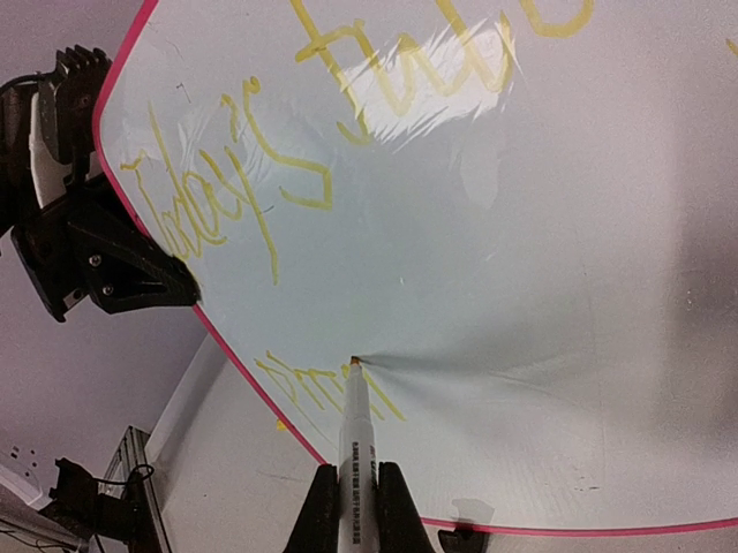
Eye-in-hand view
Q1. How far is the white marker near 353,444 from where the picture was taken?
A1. 4.1 in

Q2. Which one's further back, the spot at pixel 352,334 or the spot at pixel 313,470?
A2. the spot at pixel 313,470

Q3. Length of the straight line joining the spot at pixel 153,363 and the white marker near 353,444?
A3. 23.8 in

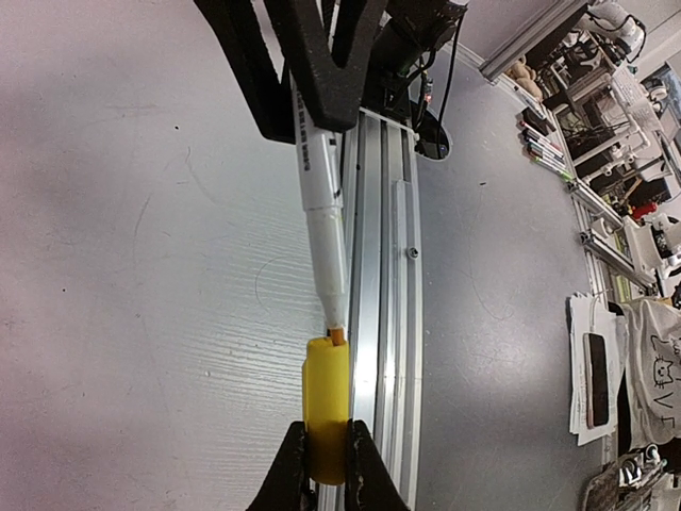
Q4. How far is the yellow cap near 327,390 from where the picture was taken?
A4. 3.3 in

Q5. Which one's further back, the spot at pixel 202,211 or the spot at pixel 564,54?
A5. the spot at pixel 564,54

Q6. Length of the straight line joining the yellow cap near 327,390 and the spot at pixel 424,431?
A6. 10.3 in

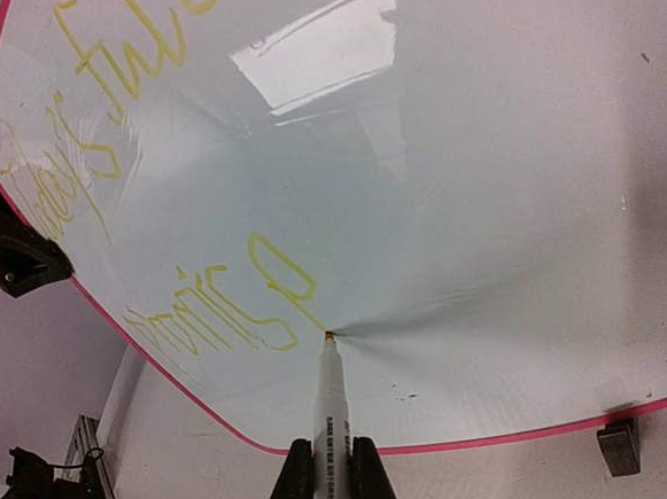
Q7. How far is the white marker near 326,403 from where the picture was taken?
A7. 4.4 in

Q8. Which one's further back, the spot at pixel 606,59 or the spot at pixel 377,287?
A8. the spot at pixel 377,287

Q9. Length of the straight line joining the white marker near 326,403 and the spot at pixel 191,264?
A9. 3.0 in

